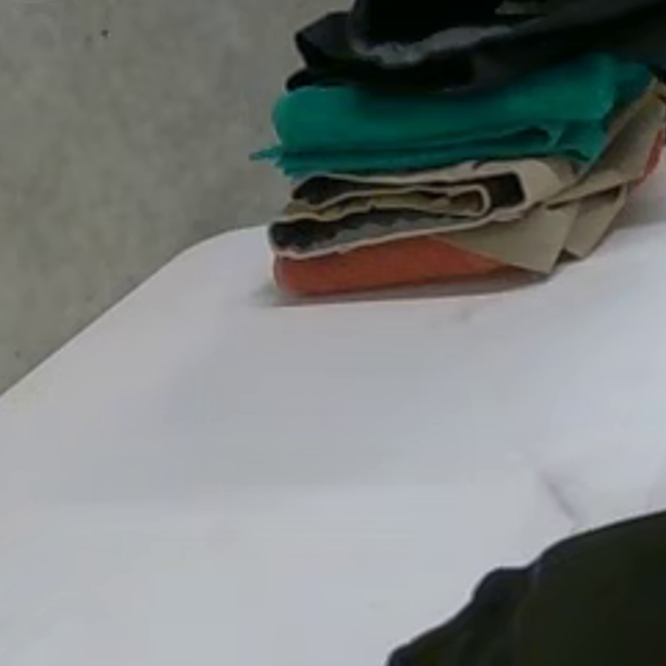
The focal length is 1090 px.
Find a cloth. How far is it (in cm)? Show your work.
Location: (554, 114)
Endpoints: (276, 124), (618, 107)
Size in the image = sqrt((618 - 276)^2 + (124 - 107)^2) = 342 px
Actual size ≈ 20.0 cm
Distance from the camera = focal length * actual size / size in the image = 1090 * 20.0 / 342 = 63.7 cm
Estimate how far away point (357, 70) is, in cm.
63.2
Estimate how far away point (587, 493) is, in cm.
44.1
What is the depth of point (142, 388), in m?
0.74
